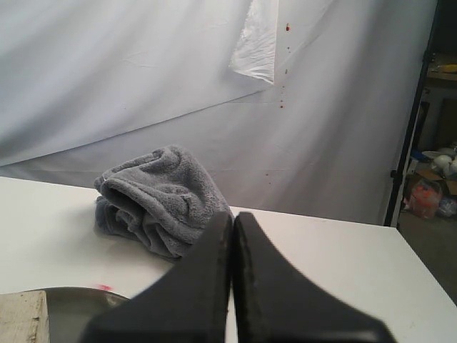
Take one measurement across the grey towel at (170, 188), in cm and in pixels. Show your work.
Actual size ≈ 17.0 cm
Opposite edges: (120, 235), (198, 163)
Size in the image = sqrt((198 - 120)^2 + (235 - 163)^2) = 106 px
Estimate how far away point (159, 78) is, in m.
1.181
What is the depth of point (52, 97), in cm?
118.6
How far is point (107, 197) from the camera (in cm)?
49.2
